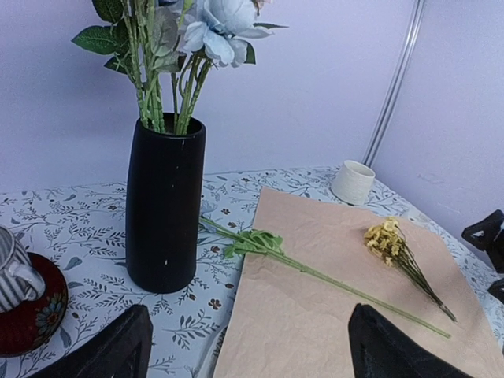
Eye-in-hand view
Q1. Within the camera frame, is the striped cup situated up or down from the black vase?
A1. down

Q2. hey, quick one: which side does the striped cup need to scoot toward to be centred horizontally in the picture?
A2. right

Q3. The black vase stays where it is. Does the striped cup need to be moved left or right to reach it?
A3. right

